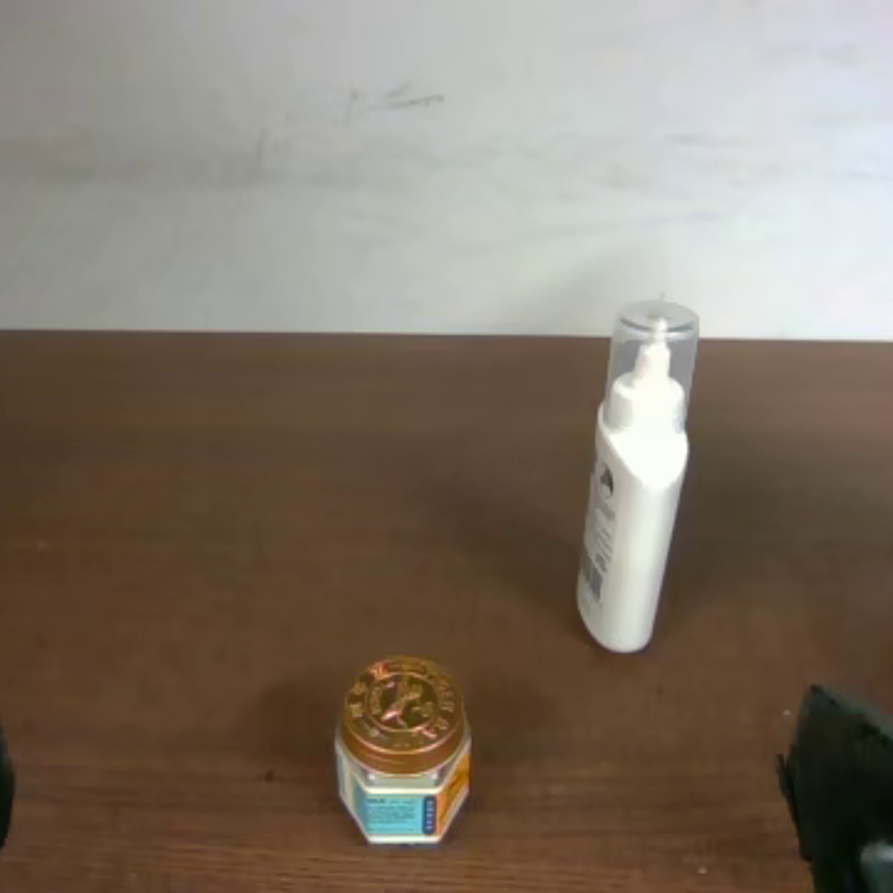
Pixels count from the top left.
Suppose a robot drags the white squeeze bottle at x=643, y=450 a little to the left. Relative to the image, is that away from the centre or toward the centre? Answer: Toward the centre
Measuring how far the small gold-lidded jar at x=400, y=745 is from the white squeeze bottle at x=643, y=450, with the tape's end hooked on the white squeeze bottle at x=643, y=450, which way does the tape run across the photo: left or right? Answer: Left
